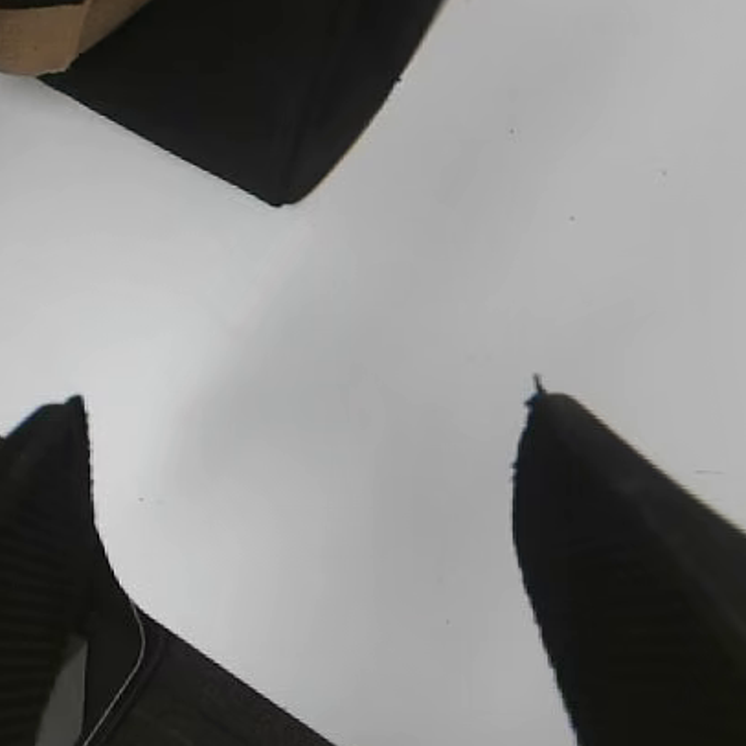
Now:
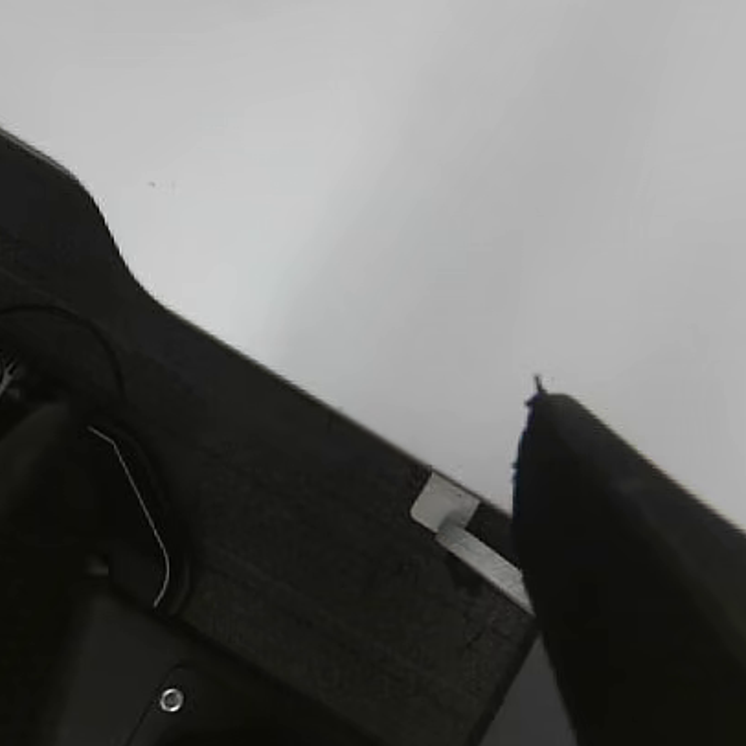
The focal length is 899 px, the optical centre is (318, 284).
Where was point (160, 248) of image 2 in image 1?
[144, 553]
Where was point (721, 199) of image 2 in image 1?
hidden
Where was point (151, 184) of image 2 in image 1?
[139, 494]
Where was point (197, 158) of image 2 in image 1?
[180, 472]
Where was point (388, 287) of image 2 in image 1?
[337, 595]
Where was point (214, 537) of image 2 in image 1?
hidden
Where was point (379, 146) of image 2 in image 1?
[337, 466]
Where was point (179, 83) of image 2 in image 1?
[168, 403]
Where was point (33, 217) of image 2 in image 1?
hidden
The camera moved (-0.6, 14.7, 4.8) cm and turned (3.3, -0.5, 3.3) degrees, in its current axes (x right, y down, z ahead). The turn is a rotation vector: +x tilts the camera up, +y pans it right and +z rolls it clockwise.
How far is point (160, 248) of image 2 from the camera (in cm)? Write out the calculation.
In image 1: (144, 553)
Lens distortion: small
Corrected for the turn = (144, 553) rotated by (-3.3, 0.5, -3.3) degrees = (166, 620)
Parallax in y = 620 - 248 = 372 px
Pixels from centre = 620 - 284 = 336 px
Depth = (focal length * move down - pixels from centre * move ahead) / parallax = (899 * 14.7 - 336 * 4.8) / 372 = (13215.3 - 1612.8) / 372 = 11602.5 / 372 = 31.2 cm
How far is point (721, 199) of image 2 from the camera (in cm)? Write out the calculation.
In image 1: hidden, so can't triangulate
Depth by eye ~ 32.5 cm
